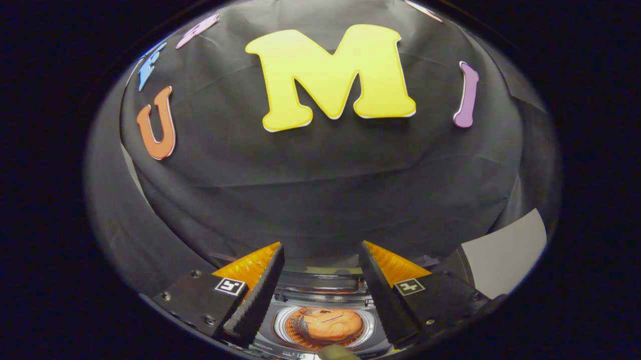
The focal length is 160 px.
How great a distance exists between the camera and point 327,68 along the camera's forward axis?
0.263 meters

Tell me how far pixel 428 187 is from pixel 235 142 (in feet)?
2.068

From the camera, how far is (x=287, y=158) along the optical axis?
1.328 feet

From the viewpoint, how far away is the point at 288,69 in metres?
0.262

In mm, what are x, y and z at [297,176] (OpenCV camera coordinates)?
(-77, -16, 439)

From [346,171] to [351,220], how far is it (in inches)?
9.26

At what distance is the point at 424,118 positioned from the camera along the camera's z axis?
0.333 m

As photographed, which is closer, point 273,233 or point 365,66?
point 365,66

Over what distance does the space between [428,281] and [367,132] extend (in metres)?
0.369

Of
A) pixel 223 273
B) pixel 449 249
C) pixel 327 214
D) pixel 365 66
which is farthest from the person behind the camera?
pixel 449 249

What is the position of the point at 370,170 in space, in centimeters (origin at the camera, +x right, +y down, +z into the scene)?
(12.4, -3.6, 43.2)

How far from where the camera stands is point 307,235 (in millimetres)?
622

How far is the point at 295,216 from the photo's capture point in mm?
543

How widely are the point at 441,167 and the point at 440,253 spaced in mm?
841

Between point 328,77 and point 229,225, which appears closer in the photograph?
point 328,77

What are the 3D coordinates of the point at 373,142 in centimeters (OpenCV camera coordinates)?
(12.1, -11.3, 38.0)

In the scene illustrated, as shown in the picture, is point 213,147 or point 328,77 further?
point 213,147

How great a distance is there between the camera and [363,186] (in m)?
0.466

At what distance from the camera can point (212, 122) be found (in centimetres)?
32.8

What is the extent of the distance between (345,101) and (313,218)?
43.1cm

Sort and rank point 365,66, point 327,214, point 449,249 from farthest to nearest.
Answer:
point 449,249, point 327,214, point 365,66

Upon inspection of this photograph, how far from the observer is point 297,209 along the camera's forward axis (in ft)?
1.707

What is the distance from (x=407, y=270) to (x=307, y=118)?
0.358 metres
